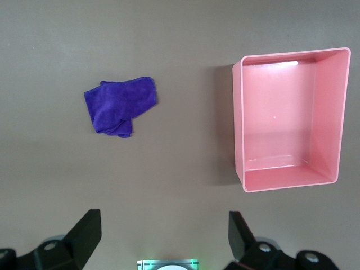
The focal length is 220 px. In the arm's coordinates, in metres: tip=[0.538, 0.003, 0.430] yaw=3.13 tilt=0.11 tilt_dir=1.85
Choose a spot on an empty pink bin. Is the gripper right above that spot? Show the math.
Empty pink bin: at (239, 123)
Going straight down, the gripper lands at: (170, 123)
Error right in the image ≈ 0.167 m
Error up in the image ≈ 0.007 m
Image right, in the arm's axes = (cos(yaw), sin(yaw)) = (cos(3.13), sin(3.13)) = (-1.000, 0.012)
Image up, in the arm's axes = (-sin(yaw), cos(yaw)) = (-0.012, -1.000)
Move = error right · image right + error up · image up = 0.167 · (-1.000, 0.012) + 0.007 · (-0.012, -1.000) = (-0.167, -0.005) m
Goal = tip + move = (0.538, 0.003) + (-0.167, -0.005) = (0.371, -0.002) m
Distance to move = √((-0.167)² + (-0.005)²) = 0.167 m
Lined up (within 0.02 m)? 0.167 ≥ 0.02, so no
